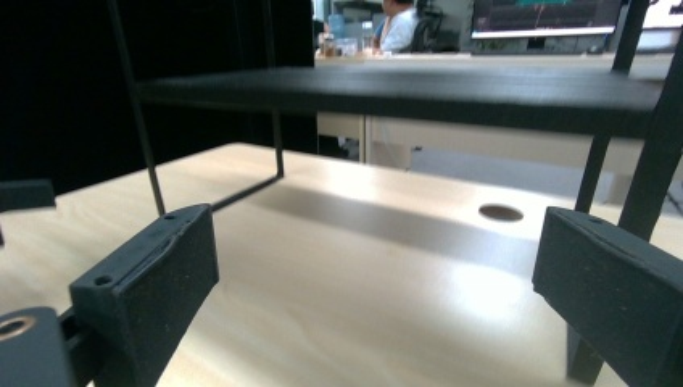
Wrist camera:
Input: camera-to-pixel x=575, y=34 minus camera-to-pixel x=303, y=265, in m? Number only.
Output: 1.302
